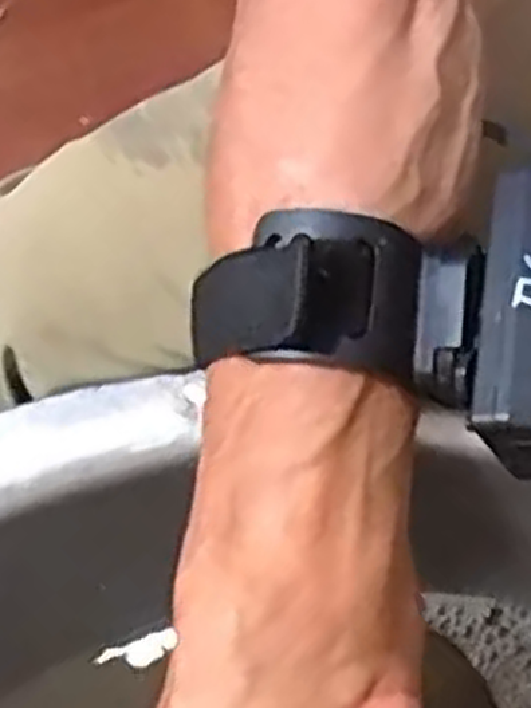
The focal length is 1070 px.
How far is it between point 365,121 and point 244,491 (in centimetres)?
8.9

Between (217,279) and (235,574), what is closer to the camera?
(235,574)

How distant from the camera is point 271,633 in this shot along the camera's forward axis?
22.6 centimetres

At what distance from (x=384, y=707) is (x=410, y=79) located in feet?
0.466

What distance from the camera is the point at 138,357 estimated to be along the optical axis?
285 millimetres

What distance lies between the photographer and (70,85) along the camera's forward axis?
0.933m

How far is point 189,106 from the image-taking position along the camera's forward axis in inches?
11.80

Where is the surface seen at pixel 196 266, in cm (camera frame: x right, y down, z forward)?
(-1.8, -2.3, 27.5)

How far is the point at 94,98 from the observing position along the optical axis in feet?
3.052

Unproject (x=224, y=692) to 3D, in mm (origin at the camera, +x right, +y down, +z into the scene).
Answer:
(-8, 66, 223)

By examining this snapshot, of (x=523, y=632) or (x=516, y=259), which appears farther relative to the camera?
(x=523, y=632)

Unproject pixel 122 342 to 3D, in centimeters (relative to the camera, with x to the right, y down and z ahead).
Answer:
(-3.7, -0.3, 28.3)

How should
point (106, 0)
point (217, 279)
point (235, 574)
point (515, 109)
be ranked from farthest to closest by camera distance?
point (106, 0), point (515, 109), point (217, 279), point (235, 574)

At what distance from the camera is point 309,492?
0.234 metres

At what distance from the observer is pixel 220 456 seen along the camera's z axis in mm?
242

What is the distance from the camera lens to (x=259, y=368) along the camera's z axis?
241mm

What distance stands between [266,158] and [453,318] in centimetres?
5.8

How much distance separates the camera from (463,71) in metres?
0.268

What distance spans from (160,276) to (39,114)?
69.3cm

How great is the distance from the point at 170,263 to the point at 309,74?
61mm

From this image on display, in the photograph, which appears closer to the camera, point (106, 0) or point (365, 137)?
point (365, 137)

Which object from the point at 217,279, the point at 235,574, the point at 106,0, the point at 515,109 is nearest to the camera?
the point at 235,574

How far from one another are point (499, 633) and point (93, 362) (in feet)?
0.479
